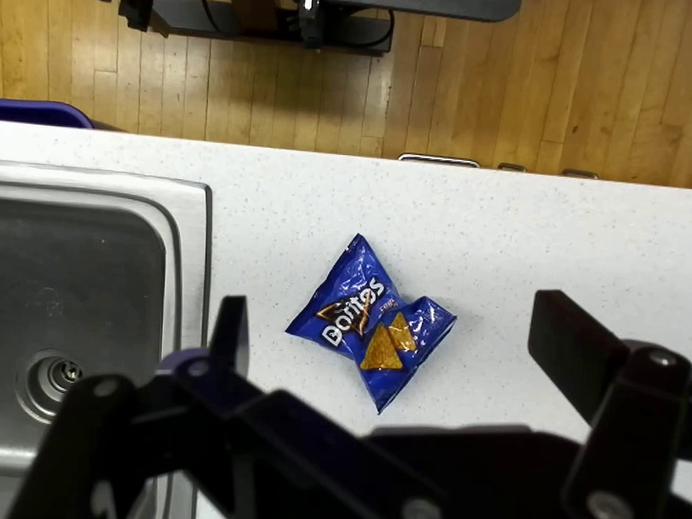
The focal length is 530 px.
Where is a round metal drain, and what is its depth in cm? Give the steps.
Location: (50, 372)
Edges: (25, 409), (64, 354)
Size in pixels = sqrt((64 - 25)^2 + (409 - 354)^2) = 67 px
True size: about 9.8 cm
Depth = focal length * true size / size in pixels = 530 * 9.8 / 67 = 77.5 cm
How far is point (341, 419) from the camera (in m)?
0.606
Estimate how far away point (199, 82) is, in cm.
135.2
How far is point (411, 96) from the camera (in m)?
1.352
